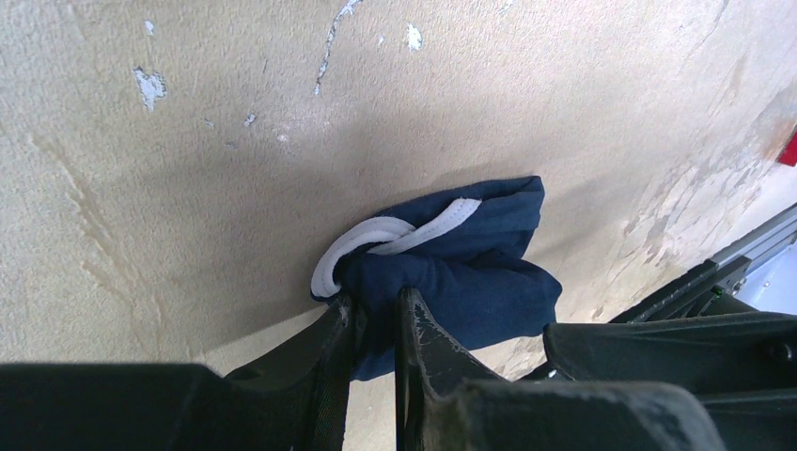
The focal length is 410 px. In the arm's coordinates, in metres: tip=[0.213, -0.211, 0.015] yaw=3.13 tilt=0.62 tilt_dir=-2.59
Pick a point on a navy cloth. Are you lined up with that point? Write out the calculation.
Navy cloth: at (491, 293)
Going straight down, the gripper lands at: (367, 280)
Gap right in the image: about 0.038 m
Gap up in the image: about -0.004 m
Image right, in the arm's axes = (cos(yaw), sin(yaw)) = (cos(3.13), sin(3.13)) = (-1.000, 0.012)
Image up, in the arm's axes = (-sin(yaw), cos(yaw)) = (-0.012, -1.000)
Move = gap right * image right + gap up * image up = 0.038 * (-1.000, 0.012) + (-0.004) * (-0.012, -1.000) = (-0.038, 0.004) m
Goal = tip + move = (0.213, -0.211) + (-0.038, 0.004) = (0.175, -0.207) m
Distance to move = sqrt((-0.038)^2 + 0.004^2) = 0.038 m
Lined up (within 0.02 m)? 0.038 >= 0.02, so no
